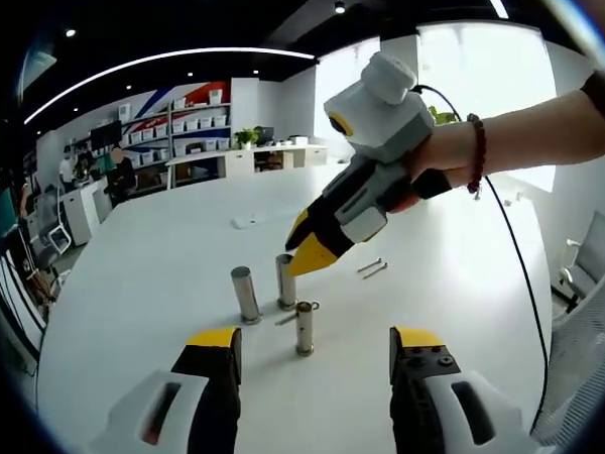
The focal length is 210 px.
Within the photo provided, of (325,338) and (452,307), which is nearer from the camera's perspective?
(325,338)

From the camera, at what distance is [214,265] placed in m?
0.314

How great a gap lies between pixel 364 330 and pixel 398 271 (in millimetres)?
132

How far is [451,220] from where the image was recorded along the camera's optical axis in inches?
19.45

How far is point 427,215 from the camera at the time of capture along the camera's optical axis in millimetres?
520

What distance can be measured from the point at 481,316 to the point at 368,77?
304mm

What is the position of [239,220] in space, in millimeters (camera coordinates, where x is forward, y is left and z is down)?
(479, 145, -16)

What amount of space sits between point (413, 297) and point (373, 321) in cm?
7.5

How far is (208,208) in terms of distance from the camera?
22.23 inches

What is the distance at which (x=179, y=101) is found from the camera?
3.700 m

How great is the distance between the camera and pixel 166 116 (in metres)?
3.694

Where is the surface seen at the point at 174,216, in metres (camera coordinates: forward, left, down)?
(0.517, 0.354, -0.032)

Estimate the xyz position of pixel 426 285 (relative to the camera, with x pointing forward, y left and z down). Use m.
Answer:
(0.265, -0.179, 0.083)

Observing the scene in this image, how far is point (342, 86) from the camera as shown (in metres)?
3.313

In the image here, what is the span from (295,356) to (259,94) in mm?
5907

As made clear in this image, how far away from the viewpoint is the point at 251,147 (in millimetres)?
3189

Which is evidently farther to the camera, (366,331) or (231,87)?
(231,87)

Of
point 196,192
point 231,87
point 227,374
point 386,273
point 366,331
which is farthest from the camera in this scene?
point 231,87

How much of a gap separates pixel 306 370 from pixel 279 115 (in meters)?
6.001

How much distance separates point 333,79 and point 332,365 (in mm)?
4512

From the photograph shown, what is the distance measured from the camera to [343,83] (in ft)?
10.719

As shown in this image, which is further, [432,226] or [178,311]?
[432,226]

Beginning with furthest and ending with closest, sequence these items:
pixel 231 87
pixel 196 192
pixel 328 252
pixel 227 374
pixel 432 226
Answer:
pixel 231 87
pixel 196 192
pixel 432 226
pixel 328 252
pixel 227 374
